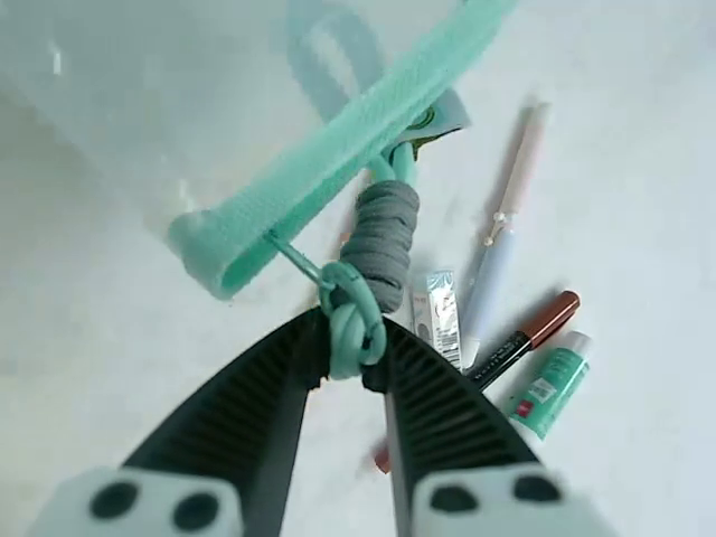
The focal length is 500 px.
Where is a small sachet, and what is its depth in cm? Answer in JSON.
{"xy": [439, 313], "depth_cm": 24.2}
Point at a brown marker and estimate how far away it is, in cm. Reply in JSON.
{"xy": [528, 332], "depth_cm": 27.2}
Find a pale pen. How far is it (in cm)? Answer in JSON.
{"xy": [502, 241], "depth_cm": 26.7}
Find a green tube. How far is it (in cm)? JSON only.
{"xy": [554, 388], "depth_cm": 27.5}
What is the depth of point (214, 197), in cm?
21.8
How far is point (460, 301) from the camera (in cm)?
26.2
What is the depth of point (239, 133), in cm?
22.2
